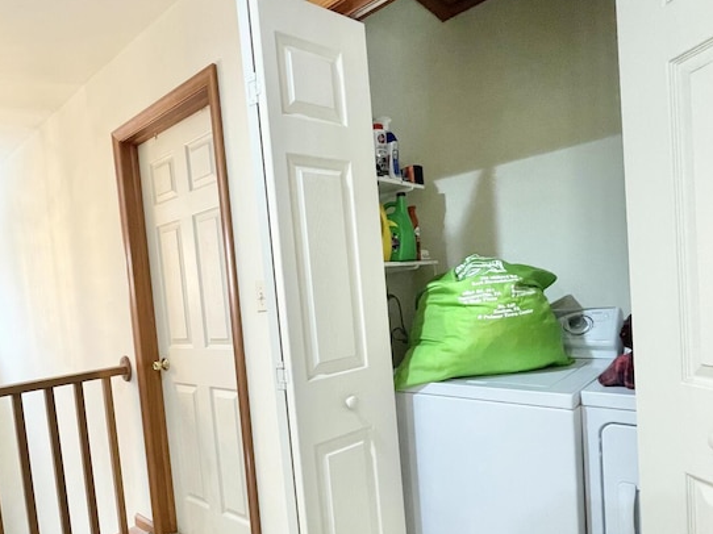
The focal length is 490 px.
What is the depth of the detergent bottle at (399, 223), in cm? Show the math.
Edge pixels: (398, 193), (404, 262)
True span ~ 25.7 cm
Apparent span = sqrt((404 - 398)**2 + (262 - 193)**2) = 69 px
Distance = focal length * true span / apparent span = 490 * 25.7 / 69 = 182.5 cm
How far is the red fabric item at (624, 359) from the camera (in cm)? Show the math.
Edge pixels: (629, 314), (632, 390)
True span ~ 19.8 cm
Apparent span = sqrt((632 - 629)**2 + (390 - 314)**2) = 76 px
Distance = focal length * true span / apparent span = 490 * 19.8 / 76 = 127.7 cm
